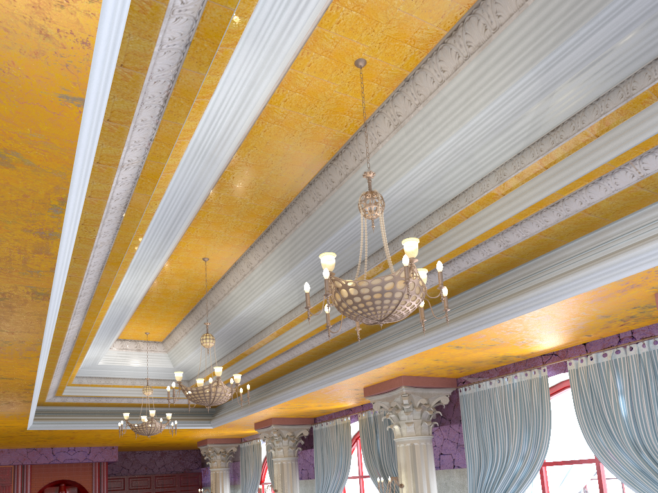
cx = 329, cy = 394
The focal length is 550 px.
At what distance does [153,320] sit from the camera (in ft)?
33.6

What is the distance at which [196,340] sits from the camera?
1037 cm

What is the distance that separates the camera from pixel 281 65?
3599 mm

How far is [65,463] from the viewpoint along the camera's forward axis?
1640 cm

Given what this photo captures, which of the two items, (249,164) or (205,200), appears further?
(205,200)

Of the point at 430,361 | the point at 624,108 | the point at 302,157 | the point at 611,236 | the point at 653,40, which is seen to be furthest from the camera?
the point at 430,361

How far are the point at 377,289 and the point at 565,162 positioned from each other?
190 cm

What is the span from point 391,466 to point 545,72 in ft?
23.0

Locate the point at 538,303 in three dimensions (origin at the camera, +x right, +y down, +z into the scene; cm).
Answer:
(193, -84, 509)

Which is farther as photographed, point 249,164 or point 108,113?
point 249,164

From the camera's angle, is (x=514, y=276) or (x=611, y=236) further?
(x=514, y=276)

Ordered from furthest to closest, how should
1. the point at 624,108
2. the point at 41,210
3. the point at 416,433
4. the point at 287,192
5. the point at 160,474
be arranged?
the point at 160,474 > the point at 416,433 > the point at 287,192 > the point at 624,108 > the point at 41,210

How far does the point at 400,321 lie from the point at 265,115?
325 centimetres

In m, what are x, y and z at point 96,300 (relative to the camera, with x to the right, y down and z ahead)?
(-2.55, -1.03, 6.04)

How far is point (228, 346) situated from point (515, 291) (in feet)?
19.6

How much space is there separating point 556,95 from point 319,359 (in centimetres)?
579

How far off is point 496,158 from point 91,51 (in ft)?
11.6

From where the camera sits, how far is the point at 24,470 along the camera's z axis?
15.8m

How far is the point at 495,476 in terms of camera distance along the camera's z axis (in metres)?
7.72

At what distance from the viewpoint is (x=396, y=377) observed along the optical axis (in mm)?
8161

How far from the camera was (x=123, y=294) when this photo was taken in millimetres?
7401

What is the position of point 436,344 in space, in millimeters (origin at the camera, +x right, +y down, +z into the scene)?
(1240, -576, 6342)

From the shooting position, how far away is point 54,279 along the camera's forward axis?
3.73m
